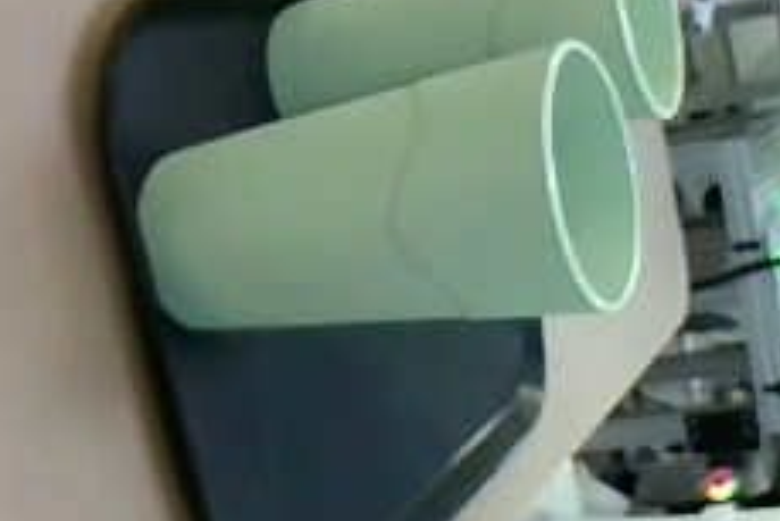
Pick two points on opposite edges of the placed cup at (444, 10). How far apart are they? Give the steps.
Physical span: about 16.5 cm
Opposite edges: (284, 10), (676, 10)
Span in the image = 676 - 284 = 392 px
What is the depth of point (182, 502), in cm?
42.2
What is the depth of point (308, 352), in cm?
50.8
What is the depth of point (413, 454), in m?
0.586
